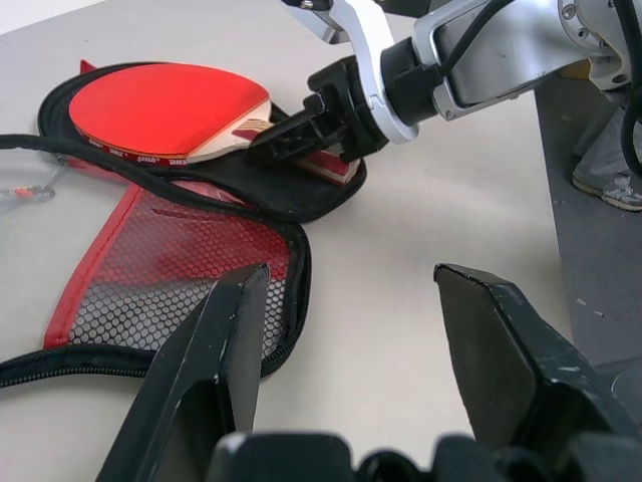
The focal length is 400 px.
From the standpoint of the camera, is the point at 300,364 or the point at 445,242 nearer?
the point at 300,364

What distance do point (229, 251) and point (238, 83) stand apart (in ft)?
0.685

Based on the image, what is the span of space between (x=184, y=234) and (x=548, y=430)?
0.211 meters

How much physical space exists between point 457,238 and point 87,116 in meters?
0.294

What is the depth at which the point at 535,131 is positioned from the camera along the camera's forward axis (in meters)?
0.377

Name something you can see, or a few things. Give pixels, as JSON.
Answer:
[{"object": "flat table tennis paddle", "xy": [166, 105]}]

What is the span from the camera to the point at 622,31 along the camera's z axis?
0.179m

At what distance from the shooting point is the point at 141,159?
0.278 metres

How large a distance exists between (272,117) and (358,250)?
165mm

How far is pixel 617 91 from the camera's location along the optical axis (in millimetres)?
207

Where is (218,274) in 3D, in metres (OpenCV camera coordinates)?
(-0.057, 0.018, 0.220)

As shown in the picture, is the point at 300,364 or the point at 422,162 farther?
the point at 422,162

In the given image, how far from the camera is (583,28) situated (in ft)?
0.616

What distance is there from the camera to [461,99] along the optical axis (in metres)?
0.231

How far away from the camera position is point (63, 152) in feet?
0.904

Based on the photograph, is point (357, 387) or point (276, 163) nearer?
point (357, 387)

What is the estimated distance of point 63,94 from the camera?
34.2 cm

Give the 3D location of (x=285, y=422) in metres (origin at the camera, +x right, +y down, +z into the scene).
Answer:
(-0.016, 0.080, 0.176)
